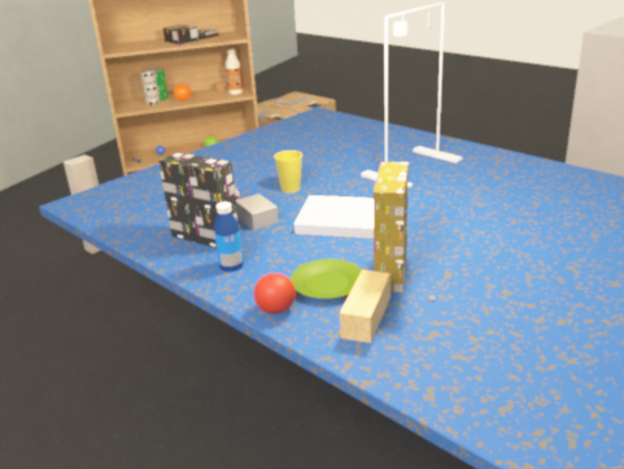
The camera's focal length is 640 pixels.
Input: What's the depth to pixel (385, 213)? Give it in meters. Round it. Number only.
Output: 1.2
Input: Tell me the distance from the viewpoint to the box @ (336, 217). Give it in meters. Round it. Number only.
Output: 1.6
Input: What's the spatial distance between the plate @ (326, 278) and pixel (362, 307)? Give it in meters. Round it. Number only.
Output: 0.2
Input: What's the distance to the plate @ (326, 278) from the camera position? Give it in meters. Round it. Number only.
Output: 1.4
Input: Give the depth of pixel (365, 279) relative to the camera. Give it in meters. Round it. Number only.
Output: 1.2
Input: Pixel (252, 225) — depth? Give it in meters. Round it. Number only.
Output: 1.6
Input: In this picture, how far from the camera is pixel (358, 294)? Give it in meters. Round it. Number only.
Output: 1.2
